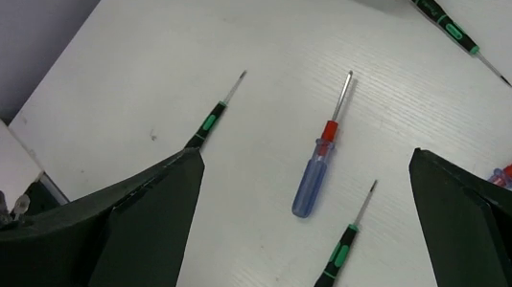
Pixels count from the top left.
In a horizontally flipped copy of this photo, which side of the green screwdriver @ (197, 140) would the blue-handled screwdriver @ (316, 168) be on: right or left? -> left
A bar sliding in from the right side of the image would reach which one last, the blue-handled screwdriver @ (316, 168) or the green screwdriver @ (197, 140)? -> the green screwdriver
